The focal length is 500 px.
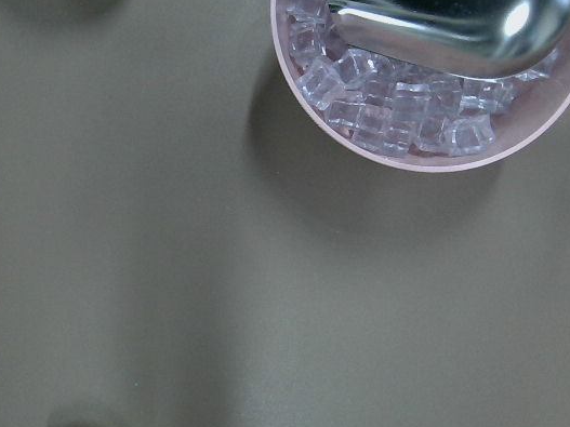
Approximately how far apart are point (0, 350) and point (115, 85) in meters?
0.23

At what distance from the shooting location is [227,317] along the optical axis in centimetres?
39.6

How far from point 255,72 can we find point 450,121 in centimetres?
15.4

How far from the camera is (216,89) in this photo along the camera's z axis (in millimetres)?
398

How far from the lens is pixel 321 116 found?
1.125ft

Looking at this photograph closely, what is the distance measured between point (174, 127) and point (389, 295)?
217 millimetres

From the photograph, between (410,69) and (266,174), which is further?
(266,174)

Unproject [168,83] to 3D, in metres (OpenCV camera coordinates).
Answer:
(-0.094, -0.104, 0.396)

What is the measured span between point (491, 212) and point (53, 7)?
387mm

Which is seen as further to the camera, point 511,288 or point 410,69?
point 511,288

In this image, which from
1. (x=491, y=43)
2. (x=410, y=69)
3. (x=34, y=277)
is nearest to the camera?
(x=491, y=43)

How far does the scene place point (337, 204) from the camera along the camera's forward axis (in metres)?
0.40

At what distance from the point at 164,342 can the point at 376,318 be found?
0.17 m

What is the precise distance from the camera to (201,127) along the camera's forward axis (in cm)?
39.7

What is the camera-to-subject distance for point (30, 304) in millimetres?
391

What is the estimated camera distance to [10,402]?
39.0cm

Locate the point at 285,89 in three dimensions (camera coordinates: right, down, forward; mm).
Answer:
(0, -99, 399)

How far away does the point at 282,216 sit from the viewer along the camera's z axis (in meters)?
0.40

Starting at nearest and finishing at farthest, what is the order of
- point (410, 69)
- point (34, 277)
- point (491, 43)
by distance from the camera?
1. point (491, 43)
2. point (410, 69)
3. point (34, 277)

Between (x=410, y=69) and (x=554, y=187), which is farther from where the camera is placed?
(x=554, y=187)

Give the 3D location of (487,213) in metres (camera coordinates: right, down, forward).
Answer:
(0.160, 0.000, 0.403)

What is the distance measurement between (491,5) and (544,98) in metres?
0.07

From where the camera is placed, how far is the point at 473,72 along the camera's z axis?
320 millimetres
